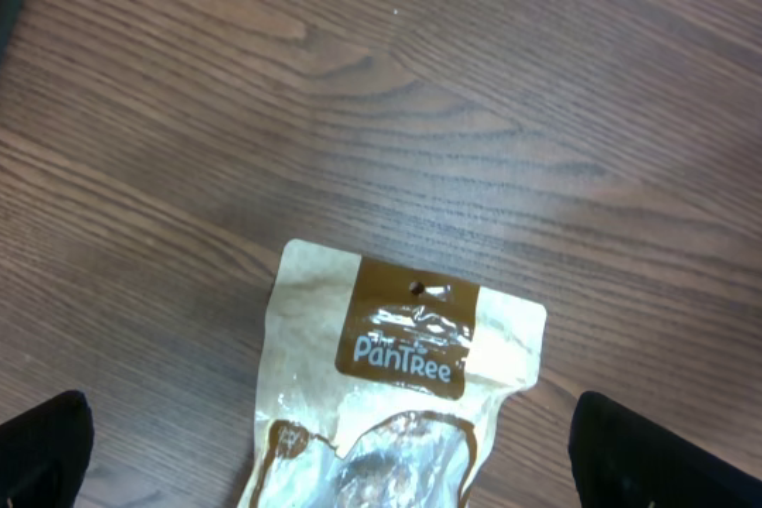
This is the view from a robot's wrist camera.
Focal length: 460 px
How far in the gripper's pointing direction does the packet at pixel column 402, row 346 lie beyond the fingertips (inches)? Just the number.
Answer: 5.1
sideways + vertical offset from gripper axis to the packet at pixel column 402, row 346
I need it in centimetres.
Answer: 4.3 to the right, 8.1 down
